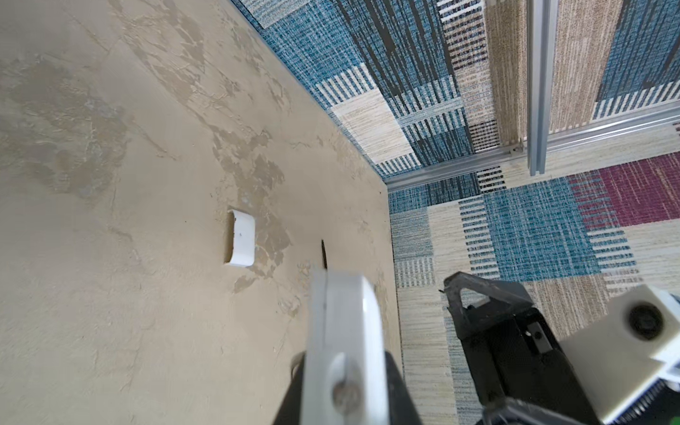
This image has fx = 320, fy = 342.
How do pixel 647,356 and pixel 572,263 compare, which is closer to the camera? Pixel 647,356 is nearer.
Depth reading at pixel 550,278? Roughly 0.703 m from the viewpoint.
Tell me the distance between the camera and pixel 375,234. Roughly 0.750 m.
